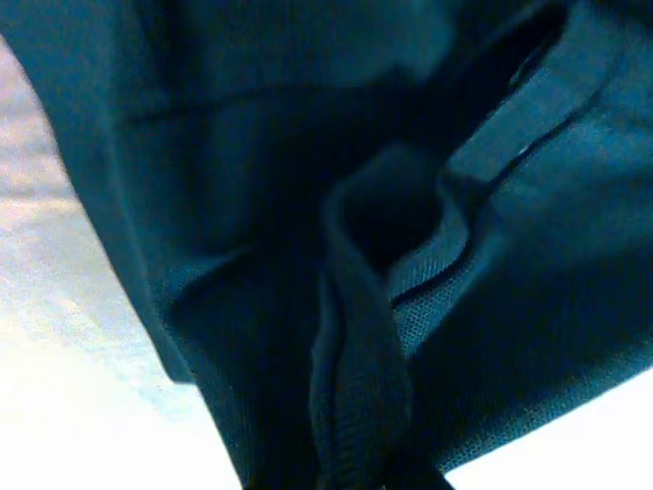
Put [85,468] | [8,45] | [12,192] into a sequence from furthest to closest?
[85,468] → [12,192] → [8,45]

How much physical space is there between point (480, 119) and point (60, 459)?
31.1cm

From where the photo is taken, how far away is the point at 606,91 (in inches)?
5.50

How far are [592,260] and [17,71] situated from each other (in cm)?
22.1

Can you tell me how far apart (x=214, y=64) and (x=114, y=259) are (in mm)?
97

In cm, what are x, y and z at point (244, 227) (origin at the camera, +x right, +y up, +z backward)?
(-3.1, 0.7, -17.2)

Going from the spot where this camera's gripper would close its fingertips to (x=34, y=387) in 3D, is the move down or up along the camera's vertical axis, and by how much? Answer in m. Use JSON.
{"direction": "down", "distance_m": 0.044}

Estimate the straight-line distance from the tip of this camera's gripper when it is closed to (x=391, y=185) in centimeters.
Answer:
8.5

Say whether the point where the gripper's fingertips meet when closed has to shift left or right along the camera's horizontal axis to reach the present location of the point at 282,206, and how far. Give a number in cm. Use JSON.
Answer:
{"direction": "left", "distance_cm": 2.0}

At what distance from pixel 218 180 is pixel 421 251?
79mm

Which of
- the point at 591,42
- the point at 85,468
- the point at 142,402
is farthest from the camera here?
the point at 85,468

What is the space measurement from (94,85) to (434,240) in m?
0.128

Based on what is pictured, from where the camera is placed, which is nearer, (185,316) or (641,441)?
(185,316)

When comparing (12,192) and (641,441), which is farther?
(641,441)

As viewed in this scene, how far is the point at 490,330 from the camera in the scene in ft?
0.550

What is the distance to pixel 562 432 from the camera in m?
0.231

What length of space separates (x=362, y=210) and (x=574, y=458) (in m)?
0.202

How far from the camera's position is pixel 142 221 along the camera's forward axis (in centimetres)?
17.3

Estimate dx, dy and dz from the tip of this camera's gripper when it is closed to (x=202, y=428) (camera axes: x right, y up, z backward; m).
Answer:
(-0.074, -0.070, -0.158)

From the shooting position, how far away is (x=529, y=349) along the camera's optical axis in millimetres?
166

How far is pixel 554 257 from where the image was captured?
17.0 centimetres

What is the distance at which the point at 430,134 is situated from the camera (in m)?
0.153

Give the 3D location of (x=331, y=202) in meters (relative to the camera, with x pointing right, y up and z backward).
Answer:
(0.002, 0.015, -0.160)

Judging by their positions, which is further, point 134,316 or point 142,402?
point 142,402

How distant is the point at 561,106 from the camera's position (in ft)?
0.470

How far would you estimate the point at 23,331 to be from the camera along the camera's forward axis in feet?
0.733

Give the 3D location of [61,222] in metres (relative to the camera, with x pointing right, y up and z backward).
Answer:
(-0.109, 0.009, -0.187)
